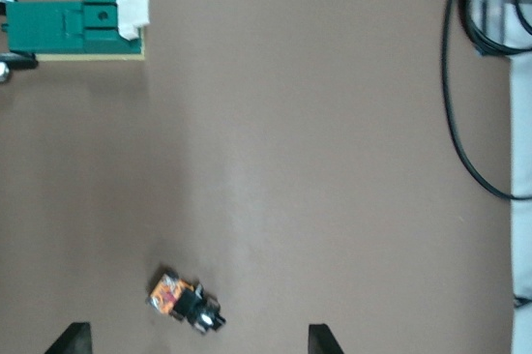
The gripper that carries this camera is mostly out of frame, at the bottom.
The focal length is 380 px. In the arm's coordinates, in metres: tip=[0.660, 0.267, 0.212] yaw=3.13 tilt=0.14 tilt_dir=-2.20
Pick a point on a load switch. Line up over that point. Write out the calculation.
Load switch: pixel (73, 24)
Where the gripper would land: (195, 260)
Offset right in the picture: about -0.109 m
Offset up in the picture: about 0.225 m
Picture right, in the arm's axes = (cos(yaw), sin(yaw)) = (cos(3.13), sin(3.13)) = (-1.000, 0.012)
Picture up, in the arm's axes = (-sin(yaw), cos(yaw)) = (-0.012, -1.000)
Move = offset right * picture right + offset up * picture up = -0.109 * (-1.000, 0.012) + 0.225 * (-0.012, -1.000) = (0.106, -0.226) m
New position = tip + move = (0.660, 0.267) + (0.106, -0.226) = (0.766, 0.041) m
Distance to move = sqrt(0.106^2 + (-0.226)^2) = 0.250 m
Already lined up (within 0.02 m)? 0.250 >= 0.02, so no
